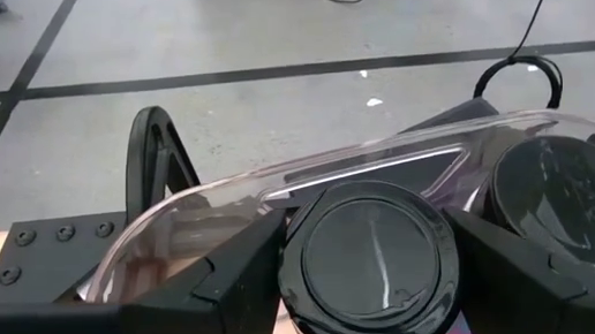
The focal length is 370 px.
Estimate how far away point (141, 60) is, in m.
1.64
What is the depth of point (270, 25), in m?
1.77
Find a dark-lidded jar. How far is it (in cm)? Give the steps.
Position in the image: (373, 262)
Edges: (280, 268), (458, 268)
Apparent size = 458 - 280 = 178 px
True size ≈ 4.1 cm
Depth = focal length · true size / apparent size = 370 · 4.1 / 178 = 8.5 cm
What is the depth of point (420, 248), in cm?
8.6
